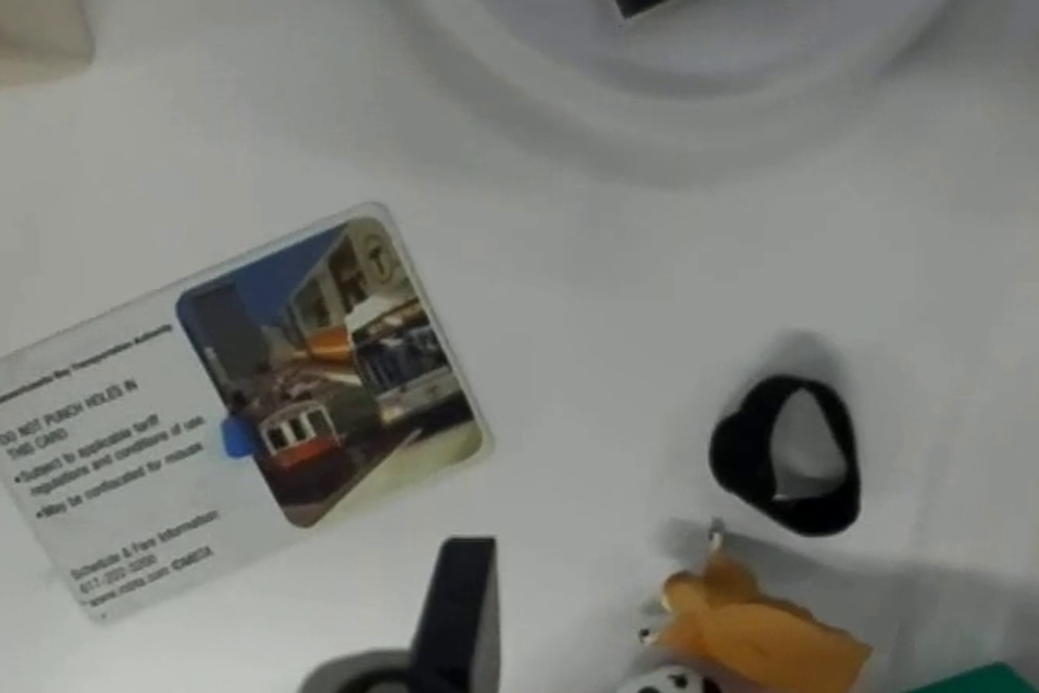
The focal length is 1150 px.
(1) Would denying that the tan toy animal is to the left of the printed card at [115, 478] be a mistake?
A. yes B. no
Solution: B.
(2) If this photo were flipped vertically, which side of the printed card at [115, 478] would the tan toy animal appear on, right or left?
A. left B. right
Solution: B.
